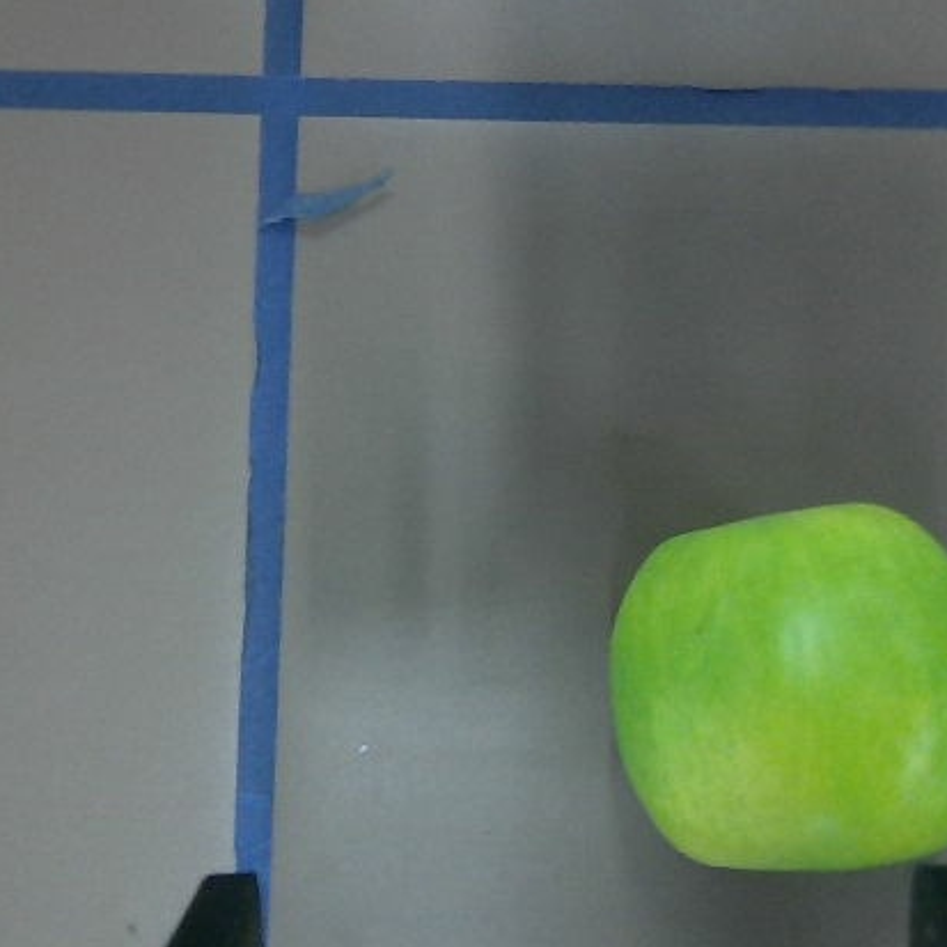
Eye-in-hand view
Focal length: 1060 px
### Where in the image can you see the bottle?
I can't find the bottle in this picture.

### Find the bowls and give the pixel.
I don't see any bowls in this image.

